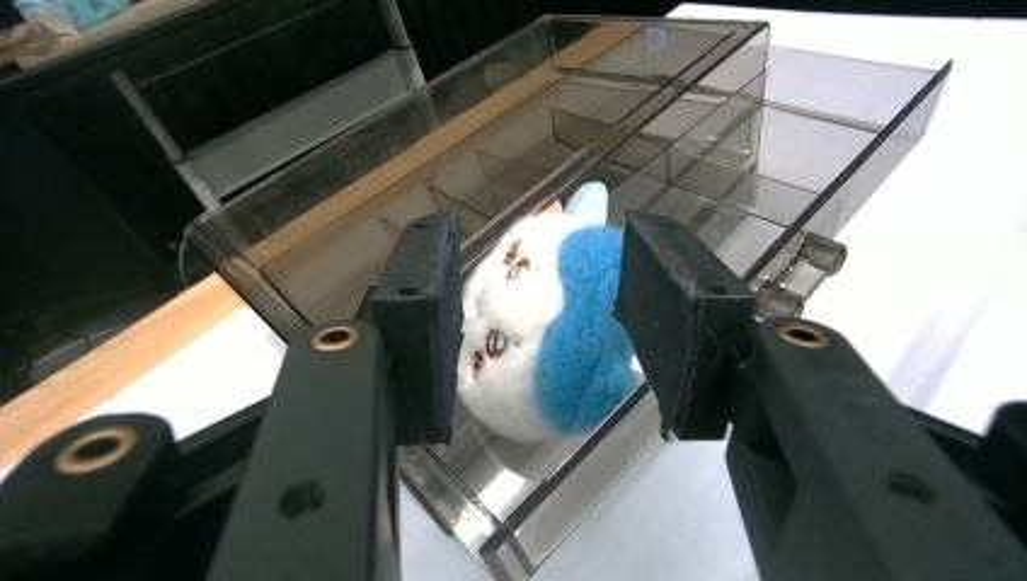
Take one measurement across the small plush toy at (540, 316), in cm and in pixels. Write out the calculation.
Actual span ≈ 6.4 cm
Endpoints: (527, 215), (557, 436)
Apparent span = √((557 - 527)² + (436 - 215)²) = 223 px
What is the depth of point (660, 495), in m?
0.196
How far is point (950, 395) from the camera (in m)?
0.198
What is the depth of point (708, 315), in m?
0.078
